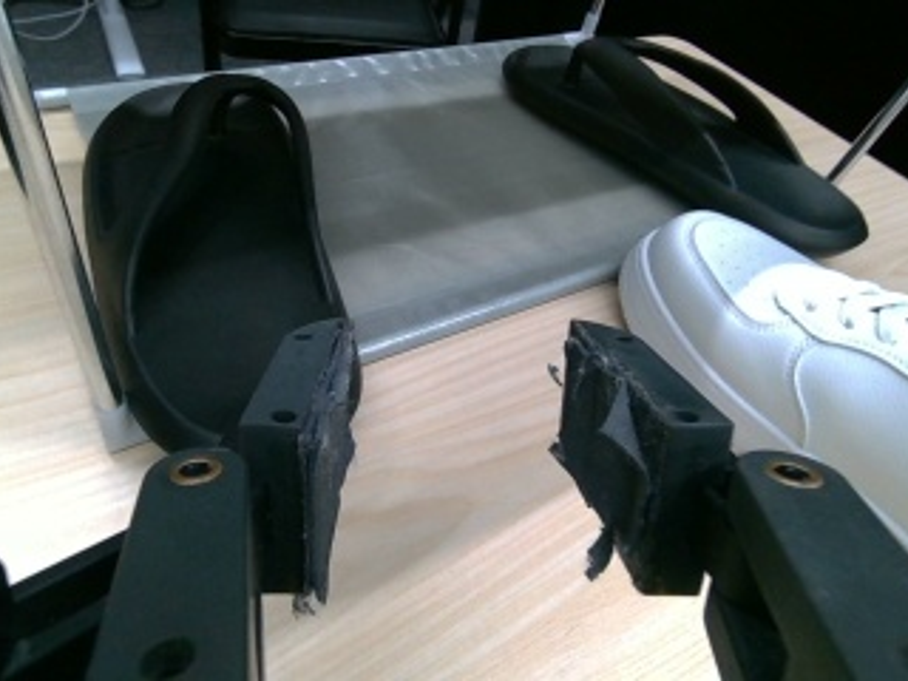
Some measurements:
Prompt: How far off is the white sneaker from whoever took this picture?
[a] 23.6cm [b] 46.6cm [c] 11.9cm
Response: a

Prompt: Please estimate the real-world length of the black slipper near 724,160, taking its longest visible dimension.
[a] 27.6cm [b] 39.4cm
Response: a

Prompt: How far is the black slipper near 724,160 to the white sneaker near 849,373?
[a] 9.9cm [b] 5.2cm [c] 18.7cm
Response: c

